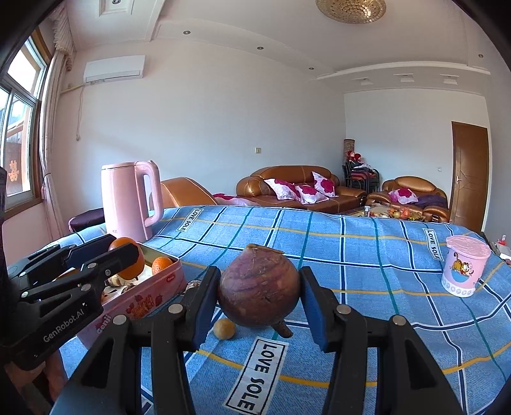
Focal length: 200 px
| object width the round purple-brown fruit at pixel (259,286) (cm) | 4.3 |
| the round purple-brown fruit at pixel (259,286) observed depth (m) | 0.091 |
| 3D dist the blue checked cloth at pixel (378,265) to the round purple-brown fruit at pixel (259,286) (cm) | 31.3 |
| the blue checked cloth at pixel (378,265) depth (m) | 0.305 |
